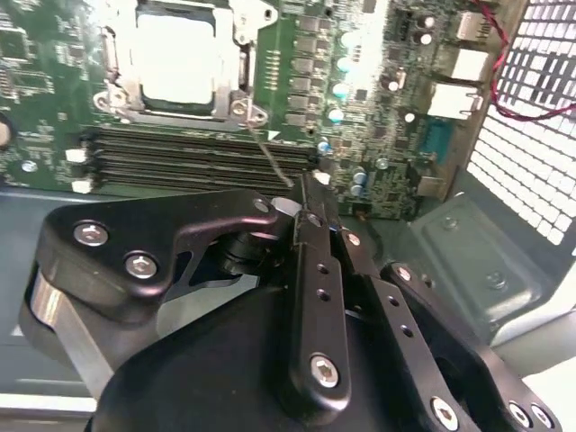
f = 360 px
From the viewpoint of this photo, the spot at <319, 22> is 19 centimetres away.
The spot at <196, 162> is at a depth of 23 centimetres.
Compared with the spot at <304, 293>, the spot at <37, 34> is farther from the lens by 12 centimetres.
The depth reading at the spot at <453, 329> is 10 centimetres.
